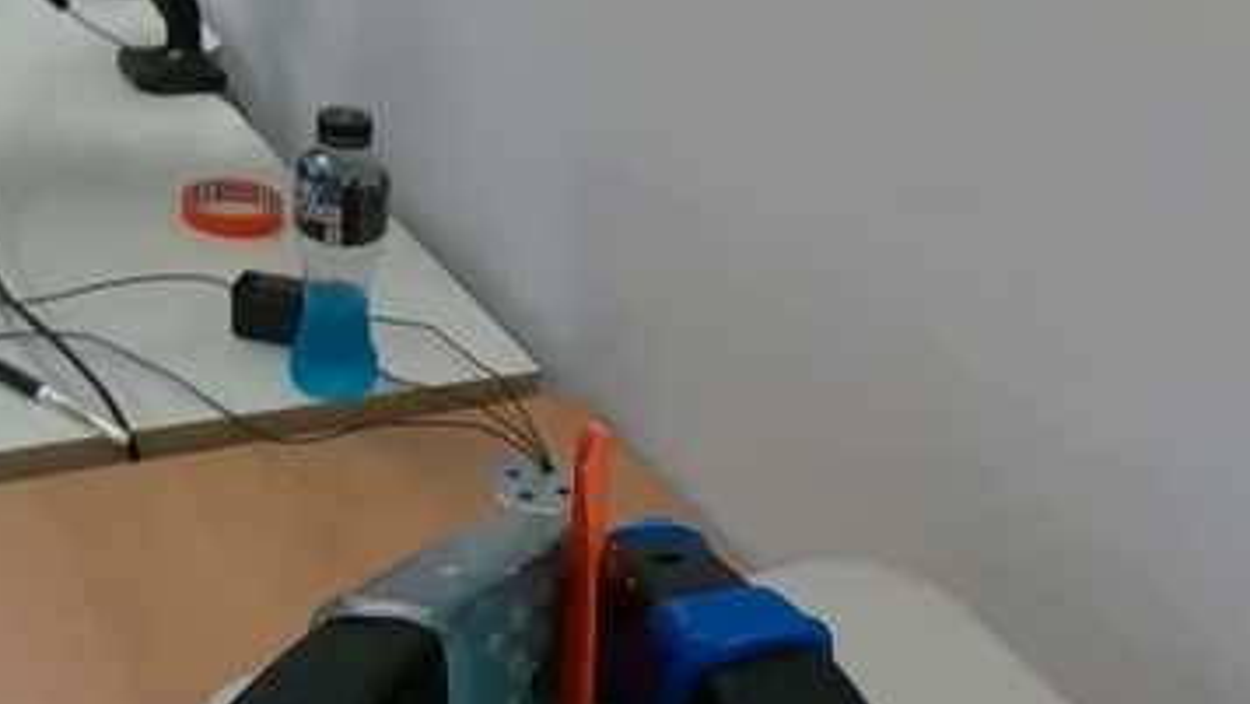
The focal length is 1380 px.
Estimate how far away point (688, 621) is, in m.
0.104
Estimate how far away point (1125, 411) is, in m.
0.734
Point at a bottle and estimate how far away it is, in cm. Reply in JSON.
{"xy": [337, 180], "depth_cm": 98.5}
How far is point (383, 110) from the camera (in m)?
1.358
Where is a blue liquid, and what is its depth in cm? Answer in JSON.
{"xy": [330, 359], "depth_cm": 108.2}
